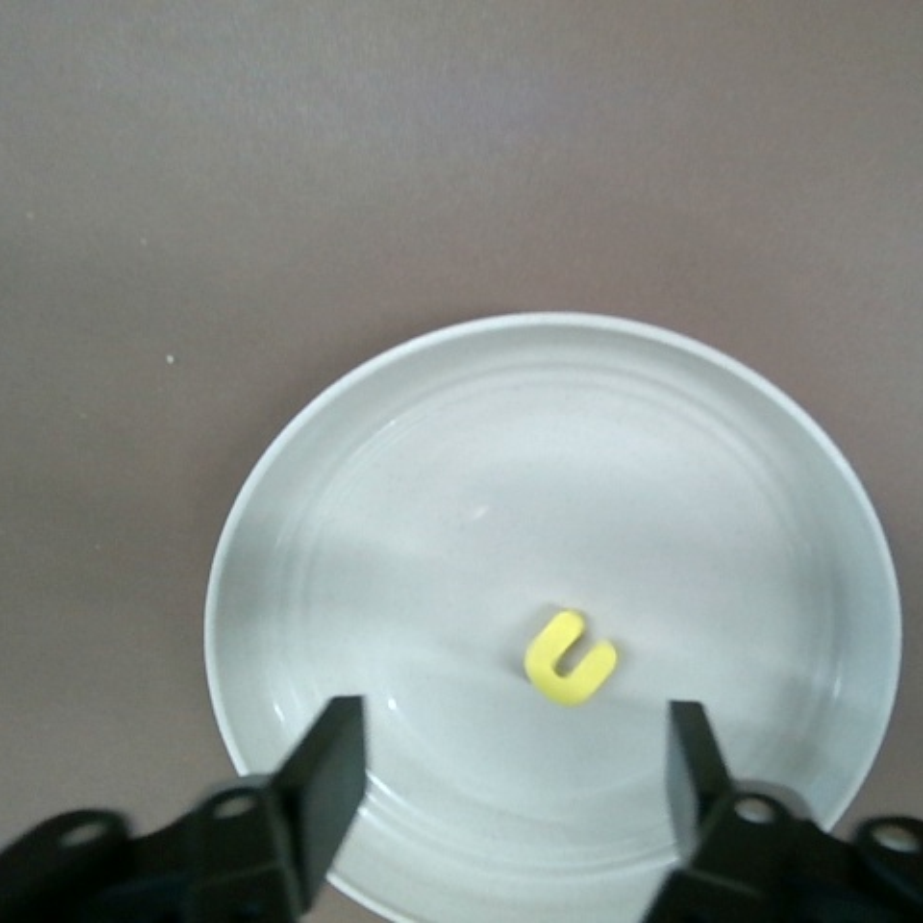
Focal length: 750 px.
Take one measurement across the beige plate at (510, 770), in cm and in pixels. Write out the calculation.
Physical size: about 19.7 cm
Edge pixels: (204, 618), (900, 618)
Size in the image = 900 - 204 = 696 px
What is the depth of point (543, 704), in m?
0.238
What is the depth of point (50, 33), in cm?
20.1
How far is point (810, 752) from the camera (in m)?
0.231
